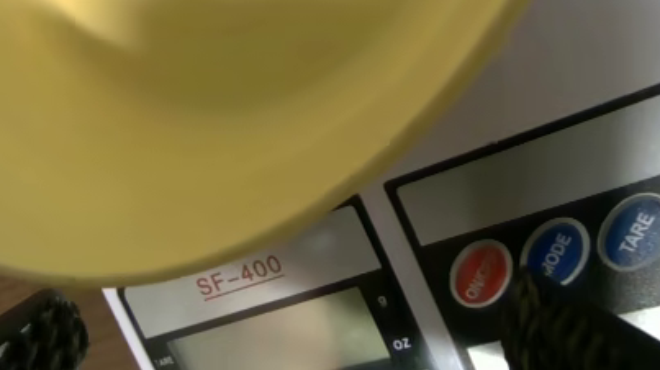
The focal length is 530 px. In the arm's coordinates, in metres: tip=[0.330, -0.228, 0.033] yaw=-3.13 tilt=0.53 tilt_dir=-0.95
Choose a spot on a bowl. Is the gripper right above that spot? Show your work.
Bowl: at (172, 45)
Where the gripper would land: (317, 278)
Gap right in the image ≈ -0.024 m
Gap up in the image ≈ 0.049 m
Image right, in the arm's axes = (cos(yaw), sin(yaw)) = (cos(-3.13), sin(-3.13)) = (-1.000, -0.012)
Image up, in the arm's axes = (-sin(yaw), cos(yaw)) = (0.012, -1.000)
Move = gap right · image right + gap up · image up = -0.024 · (-1.000, -0.012) + 0.049 · (0.012, -1.000) = (0.025, -0.049) m
Goal = tip + move = (0.330, -0.228) + (0.025, -0.049) = (0.355, -0.277) m
Distance to move = √(0.025² + (-0.049)²) = 0.055 m
Lined up (within 0.02 m)? 0.055 ≥ 0.02, so no
